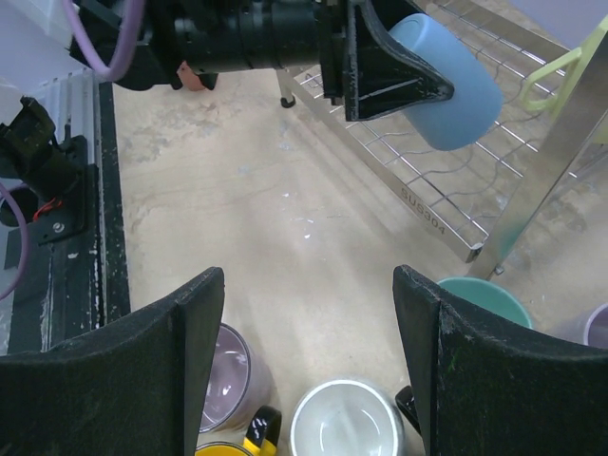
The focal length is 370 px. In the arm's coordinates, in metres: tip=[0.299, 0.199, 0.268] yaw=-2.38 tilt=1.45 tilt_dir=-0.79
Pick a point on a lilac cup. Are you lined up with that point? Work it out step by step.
Lilac cup: at (248, 387)
Spot straight below the gripper: (351, 385)
Error right in the picture ≈ -0.077 m
Error up in the picture ≈ -0.013 m
Picture right, in the arm's axes = (cos(yaw), sin(yaw)) = (cos(-2.38), sin(-2.38)) = (-0.724, -0.690)
Picture up, in the arm's axes = (-sin(yaw), cos(yaw)) = (0.690, -0.724)
Move = error right × picture right + error up × picture up = -0.077 × (-0.724, -0.690) + (-0.013) × (0.690, -0.724) = (0.047, 0.063) m
New position = tip + move = (0.299, 0.199) + (0.047, 0.063) = (0.346, 0.262) m
Distance to move = √(0.047² + 0.063²) = 0.079 m
Lined up (within 0.02 m)? 0.079 ≥ 0.02, so no
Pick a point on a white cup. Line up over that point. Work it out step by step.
White cup: at (345, 418)
Spot straight below the gripper: (351, 385)
Error right in the picture ≈ -0.003 m
Error up in the picture ≈ -0.034 m
Picture right, in the arm's axes = (cos(yaw), sin(yaw)) = (cos(-2.38), sin(-2.38)) = (-0.724, -0.690)
Picture up, in the arm's axes = (-sin(yaw), cos(yaw)) = (0.690, -0.724)
Move = error right × picture right + error up × picture up = -0.003 × (-0.724, -0.690) + (-0.034) × (0.690, -0.724) = (-0.021, 0.027) m
New position = tip + move = (0.299, 0.199) + (-0.021, 0.027) = (0.278, 0.226) m
Distance to move = √((-0.021)² + 0.027²) = 0.034 m
Already lined up (within 0.02 m)? 0.034 ≥ 0.02, so no
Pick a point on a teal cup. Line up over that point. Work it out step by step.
Teal cup: at (484, 294)
Spot straight below the gripper: (351, 385)
Error right in the picture ≈ 0.129 m
Error up in the picture ≈ 0.066 m
Picture right, in the arm's axes = (cos(yaw), sin(yaw)) = (cos(-2.38), sin(-2.38)) = (-0.724, -0.690)
Picture up, in the arm's axes = (-sin(yaw), cos(yaw)) = (0.690, -0.724)
Move = error right × picture right + error up × picture up = 0.129 × (-0.724, -0.690) + 0.066 × (0.690, -0.724) = (-0.048, -0.137) m
New position = tip + move = (0.299, 0.199) + (-0.048, -0.137) = (0.251, 0.062) m
Distance to move = √((-0.048)² + (-0.137)²) = 0.145 m
Already lined up (within 0.02 m)? 0.145 ≥ 0.02, so no
